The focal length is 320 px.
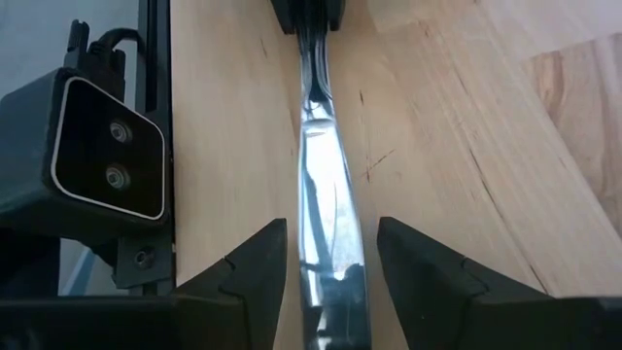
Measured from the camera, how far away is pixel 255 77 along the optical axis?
0.142 metres

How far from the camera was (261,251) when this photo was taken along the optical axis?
0.078 meters

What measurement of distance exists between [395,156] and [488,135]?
3.4 cm

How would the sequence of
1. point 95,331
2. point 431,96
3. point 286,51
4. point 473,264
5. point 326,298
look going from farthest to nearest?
point 286,51
point 431,96
point 326,298
point 473,264
point 95,331

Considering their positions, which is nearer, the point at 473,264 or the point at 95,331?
the point at 95,331

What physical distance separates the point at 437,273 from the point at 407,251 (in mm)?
14

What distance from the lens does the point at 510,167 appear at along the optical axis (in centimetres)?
10.9

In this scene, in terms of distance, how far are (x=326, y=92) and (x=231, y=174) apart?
1.99 inches

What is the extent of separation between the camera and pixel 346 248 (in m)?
0.103

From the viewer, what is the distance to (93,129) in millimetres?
102

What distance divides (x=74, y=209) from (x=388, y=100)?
0.113 meters

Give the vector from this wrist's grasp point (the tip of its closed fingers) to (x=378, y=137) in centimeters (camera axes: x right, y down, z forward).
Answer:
(1.7, -3.4, 1.3)

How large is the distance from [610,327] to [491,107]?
98 mm

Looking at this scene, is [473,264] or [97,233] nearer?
[473,264]

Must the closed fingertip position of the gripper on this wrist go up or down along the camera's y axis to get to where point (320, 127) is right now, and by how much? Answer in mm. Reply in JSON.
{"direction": "up", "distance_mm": 37}

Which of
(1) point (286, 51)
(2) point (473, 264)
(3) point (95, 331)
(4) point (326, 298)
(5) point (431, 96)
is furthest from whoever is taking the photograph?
(1) point (286, 51)

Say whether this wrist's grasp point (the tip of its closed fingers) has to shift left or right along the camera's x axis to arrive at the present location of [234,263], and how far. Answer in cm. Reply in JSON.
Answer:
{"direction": "left", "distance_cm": 2.7}

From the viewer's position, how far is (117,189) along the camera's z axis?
10.4cm

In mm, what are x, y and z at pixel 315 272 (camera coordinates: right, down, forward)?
(2, 31, 101)

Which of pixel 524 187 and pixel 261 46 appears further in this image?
pixel 261 46

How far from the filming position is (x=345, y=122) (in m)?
0.127

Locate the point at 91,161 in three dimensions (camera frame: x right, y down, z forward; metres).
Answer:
(-0.068, -0.005, 0.098)

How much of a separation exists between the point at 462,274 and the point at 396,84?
8.4 cm

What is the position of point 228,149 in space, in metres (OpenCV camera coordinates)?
(-0.034, -0.012, 0.135)

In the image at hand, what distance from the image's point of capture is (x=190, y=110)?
14.4 cm

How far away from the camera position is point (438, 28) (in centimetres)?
13.0

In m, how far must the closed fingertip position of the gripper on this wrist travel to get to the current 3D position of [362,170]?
0.026
